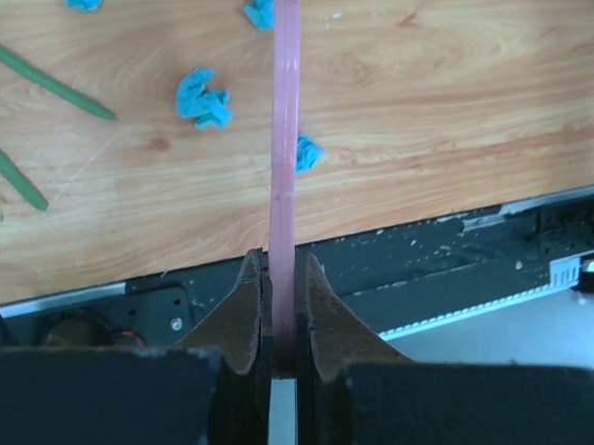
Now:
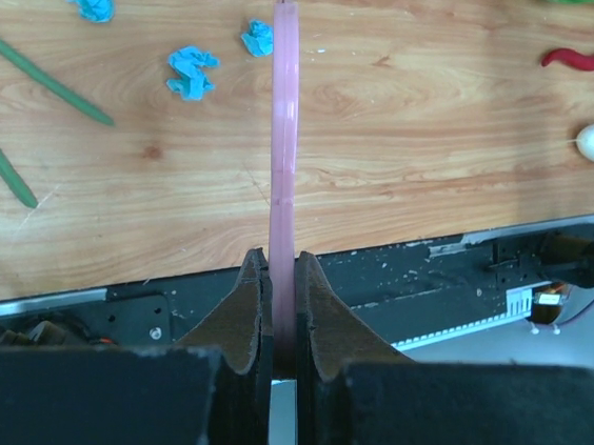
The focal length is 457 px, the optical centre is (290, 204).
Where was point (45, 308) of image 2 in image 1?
[67, 305]
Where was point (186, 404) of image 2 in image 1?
on the gripper
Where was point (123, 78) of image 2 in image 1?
[121, 67]
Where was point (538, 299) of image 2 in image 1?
[587, 267]
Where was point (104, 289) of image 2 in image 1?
[123, 283]
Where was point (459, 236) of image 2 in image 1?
[497, 206]
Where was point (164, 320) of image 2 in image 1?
[184, 310]
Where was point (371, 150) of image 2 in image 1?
[396, 122]
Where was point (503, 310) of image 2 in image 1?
[546, 282]
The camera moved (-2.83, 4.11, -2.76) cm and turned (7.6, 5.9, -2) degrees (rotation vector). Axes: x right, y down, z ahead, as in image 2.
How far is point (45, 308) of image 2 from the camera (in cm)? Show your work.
Match in image 1: (67, 305)
Lens distortion: small
With the camera's turn undone = (67, 305) rotated by (-7.6, -5.9, 2) degrees = (-10, 370)
Parallax in y = 370 − 308 = 62 px
Pixels from centre = 370 − 204 = 166 px
Depth = (focal length × move down − pixels from centre × move ahead) ÷ parallax = (457 × 4.11 − 166 × (-2.76)) ÷ 62 = (1878.27 − (-458.16)) ÷ 62 = 2336.43 ÷ 62 = 37.7 cm
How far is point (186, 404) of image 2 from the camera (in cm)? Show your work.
Match in image 1: it moves with the camera, so can't triangulate
Estimated depth ≈ 3.1 cm
